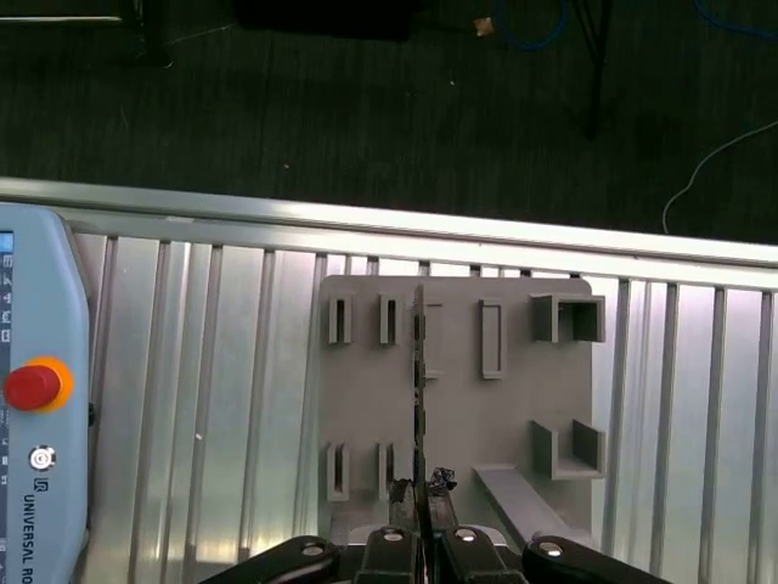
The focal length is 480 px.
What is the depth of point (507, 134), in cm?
119.3
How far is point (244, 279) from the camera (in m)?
0.36
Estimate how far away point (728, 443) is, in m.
0.38
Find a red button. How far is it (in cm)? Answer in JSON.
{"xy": [30, 388], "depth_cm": 30.4}
